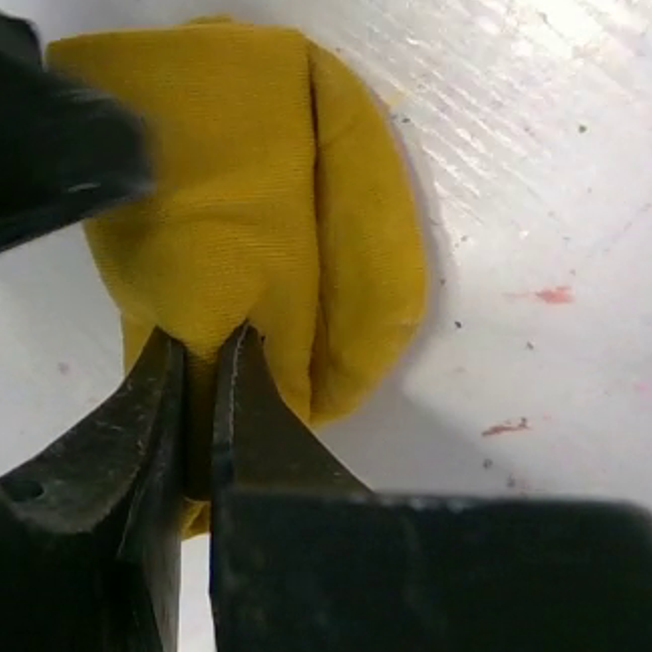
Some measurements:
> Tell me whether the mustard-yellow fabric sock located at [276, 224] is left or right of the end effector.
right
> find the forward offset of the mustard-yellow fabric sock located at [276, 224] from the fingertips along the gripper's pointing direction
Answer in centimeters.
1.2 centimetres
